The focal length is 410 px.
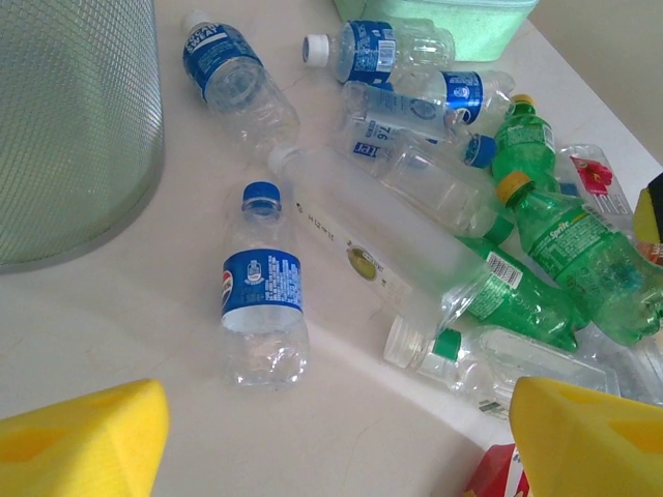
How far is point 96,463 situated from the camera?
6.8cm

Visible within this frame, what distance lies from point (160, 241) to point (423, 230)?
0.673 feet

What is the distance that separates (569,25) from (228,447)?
0.757 meters

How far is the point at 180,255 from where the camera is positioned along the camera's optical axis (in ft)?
1.058

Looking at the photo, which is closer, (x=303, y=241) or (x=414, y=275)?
(x=414, y=275)

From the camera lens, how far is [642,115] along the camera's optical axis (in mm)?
594

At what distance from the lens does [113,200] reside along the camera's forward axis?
28.6 cm

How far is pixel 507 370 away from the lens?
290 mm

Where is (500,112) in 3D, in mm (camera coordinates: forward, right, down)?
(443, 185, -149)

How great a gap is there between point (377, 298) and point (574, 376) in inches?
6.49

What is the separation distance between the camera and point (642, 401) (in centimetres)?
36.4

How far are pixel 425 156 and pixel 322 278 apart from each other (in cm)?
14.2

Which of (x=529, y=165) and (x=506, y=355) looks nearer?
(x=506, y=355)

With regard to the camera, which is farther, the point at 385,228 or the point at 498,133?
the point at 498,133

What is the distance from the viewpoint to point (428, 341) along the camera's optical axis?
0.296 m

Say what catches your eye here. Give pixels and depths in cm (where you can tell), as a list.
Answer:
- bin (73, 124): 20.9 cm
- clear blue-labelled bottle (264, 311)

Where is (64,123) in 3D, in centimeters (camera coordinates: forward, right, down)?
(20.5, -13.6, -6.3)

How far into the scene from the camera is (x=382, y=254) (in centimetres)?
28.0
